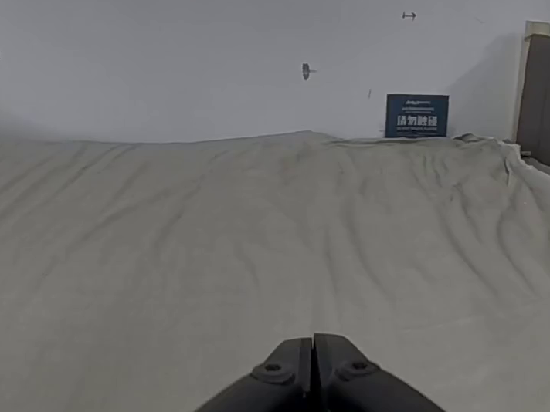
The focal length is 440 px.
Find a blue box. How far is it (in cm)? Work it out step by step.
Position in the image: (409, 114)
Opposite edges: (386, 116), (447, 116)
Span in the image = 447 - 386 = 61 px
Actual span ≈ 17.7 cm
Depth = focal length * actual span / span in the image = 440 * 17.7 / 61 = 127.7 cm
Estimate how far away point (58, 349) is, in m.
0.415
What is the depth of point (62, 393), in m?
0.359
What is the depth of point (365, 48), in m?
1.149
